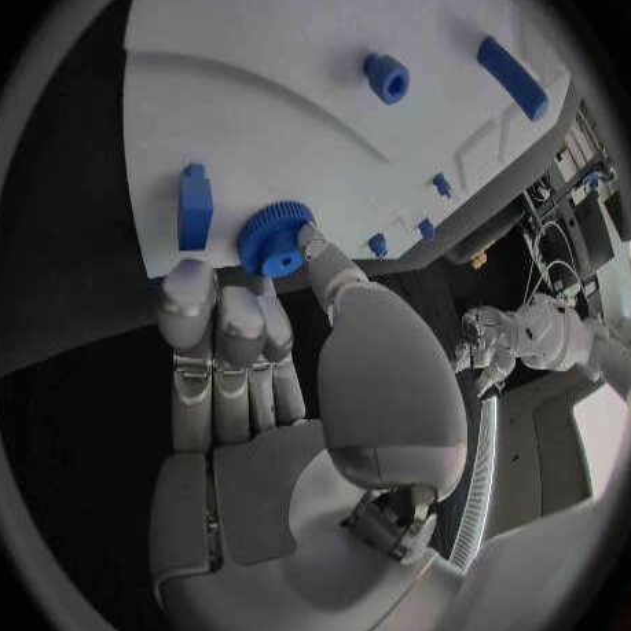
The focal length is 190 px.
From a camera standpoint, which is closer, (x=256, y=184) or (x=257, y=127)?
(x=257, y=127)

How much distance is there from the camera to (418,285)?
1.45 meters

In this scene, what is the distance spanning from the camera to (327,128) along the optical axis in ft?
0.24

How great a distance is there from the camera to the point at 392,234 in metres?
0.23

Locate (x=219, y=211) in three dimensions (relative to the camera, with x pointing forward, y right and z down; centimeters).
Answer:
(8.9, -5.3, -4.7)

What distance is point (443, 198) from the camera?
0.19 m

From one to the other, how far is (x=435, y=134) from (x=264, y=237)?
13.6 centimetres

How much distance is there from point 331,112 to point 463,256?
142.7 centimetres

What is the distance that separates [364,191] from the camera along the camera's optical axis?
133 mm

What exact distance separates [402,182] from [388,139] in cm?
6.1

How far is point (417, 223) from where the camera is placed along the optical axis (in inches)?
9.23

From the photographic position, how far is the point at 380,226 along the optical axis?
0.642ft

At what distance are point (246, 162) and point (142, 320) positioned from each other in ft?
0.57

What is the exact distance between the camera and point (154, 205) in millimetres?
61

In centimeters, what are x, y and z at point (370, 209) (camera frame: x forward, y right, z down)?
(15.8, 5.1, -7.8)

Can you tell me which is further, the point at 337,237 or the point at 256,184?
the point at 337,237

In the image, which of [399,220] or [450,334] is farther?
[450,334]

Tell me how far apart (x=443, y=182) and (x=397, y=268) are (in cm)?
33.1

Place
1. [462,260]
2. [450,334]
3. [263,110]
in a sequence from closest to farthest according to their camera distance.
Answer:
[263,110]
[462,260]
[450,334]

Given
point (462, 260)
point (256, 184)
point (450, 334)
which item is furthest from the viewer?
point (450, 334)

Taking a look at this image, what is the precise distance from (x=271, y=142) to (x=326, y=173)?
0.04 meters

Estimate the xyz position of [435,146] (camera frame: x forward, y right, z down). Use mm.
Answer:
(105, 94, -105)

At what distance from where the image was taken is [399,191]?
0.487 feet
